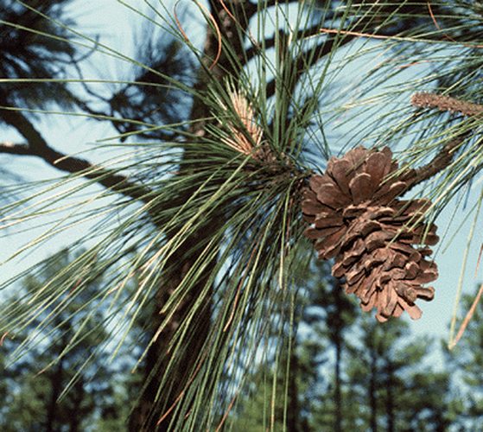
the pine cone @ (372, 231) end-to-end length ... 100 millimeters
the pine cone @ (372, 231) width across ... 70 millimeters
the pine cone @ (372, 231) z distance from camera ... 504 millimeters
